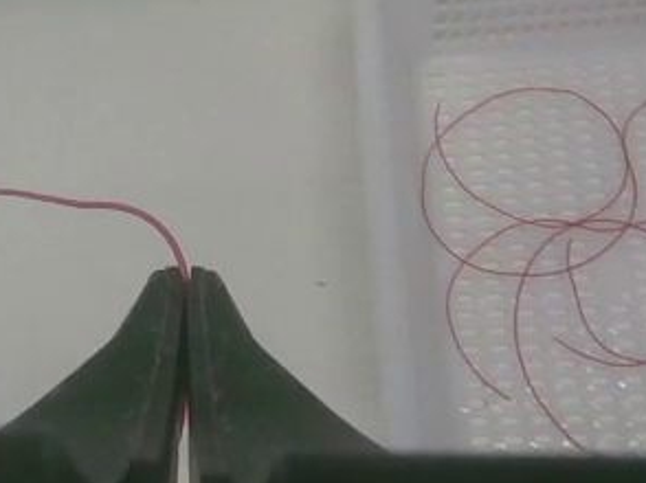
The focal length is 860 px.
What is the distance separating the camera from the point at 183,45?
0.56m

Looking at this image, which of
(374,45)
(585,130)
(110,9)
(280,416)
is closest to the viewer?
(280,416)

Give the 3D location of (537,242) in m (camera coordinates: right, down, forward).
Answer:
(0.116, 0.000, 0.499)

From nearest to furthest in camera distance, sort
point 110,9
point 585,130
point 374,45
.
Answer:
point 374,45 < point 585,130 < point 110,9

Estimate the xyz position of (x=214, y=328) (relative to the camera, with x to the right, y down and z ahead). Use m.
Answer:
(-0.015, 0.012, 0.115)

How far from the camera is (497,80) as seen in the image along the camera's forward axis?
1.769ft

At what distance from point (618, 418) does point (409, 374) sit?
0.14m

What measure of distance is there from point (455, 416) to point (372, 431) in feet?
0.14

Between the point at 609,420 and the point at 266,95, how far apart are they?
26.9cm

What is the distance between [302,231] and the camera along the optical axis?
0.51 meters

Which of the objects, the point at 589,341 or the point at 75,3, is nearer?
the point at 589,341

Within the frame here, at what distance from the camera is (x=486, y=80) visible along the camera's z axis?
0.54 m

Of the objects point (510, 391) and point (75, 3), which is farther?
point (75, 3)

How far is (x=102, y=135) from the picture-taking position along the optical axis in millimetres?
541

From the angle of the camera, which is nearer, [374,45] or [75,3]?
[374,45]

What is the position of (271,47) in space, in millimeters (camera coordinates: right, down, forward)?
(-35, -128, 561)

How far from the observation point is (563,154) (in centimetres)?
51.9

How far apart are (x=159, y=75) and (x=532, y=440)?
314mm

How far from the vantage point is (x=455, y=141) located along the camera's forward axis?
52.5 cm

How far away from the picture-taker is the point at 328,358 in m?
0.48

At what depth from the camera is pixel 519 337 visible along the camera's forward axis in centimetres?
47.8

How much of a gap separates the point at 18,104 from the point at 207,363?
502 mm

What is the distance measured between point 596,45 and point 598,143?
66 mm
